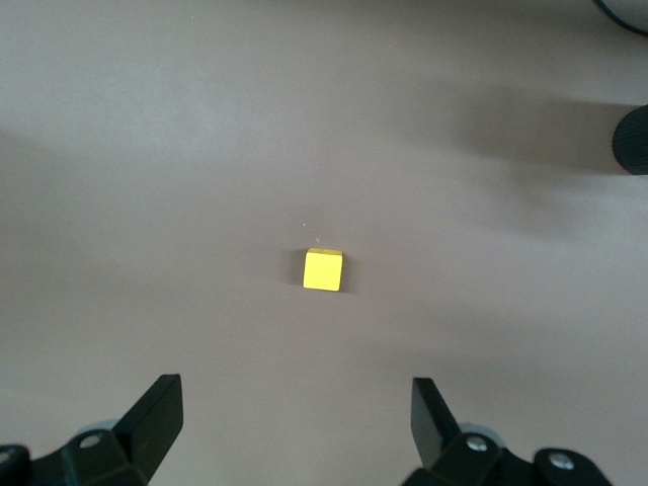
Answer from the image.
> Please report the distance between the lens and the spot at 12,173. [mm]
The spot at 12,173 is at a depth of 577 mm.
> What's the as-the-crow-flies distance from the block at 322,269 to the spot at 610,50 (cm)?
The direct distance between the block at 322,269 and the spot at 610,50 works out to 49.4 cm.
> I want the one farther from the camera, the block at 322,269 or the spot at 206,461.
When the block at 322,269 and the spot at 206,461 are compared by camera distance, the farther is the spot at 206,461.
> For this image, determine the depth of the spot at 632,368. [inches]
The spot at 632,368 has a depth from the camera of 23.1 in.
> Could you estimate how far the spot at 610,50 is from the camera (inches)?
The camera is separated from the spot at 610,50 by 20.9 in.
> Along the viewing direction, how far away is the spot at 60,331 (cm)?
Seen from the camera, the spot at 60,331 lies at a depth of 60.7 cm.
